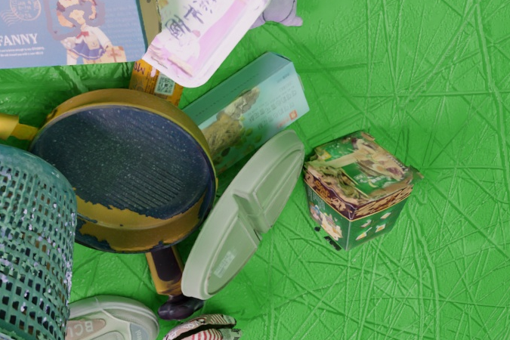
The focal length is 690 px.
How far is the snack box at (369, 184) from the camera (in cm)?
91.3
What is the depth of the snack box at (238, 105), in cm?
81.2
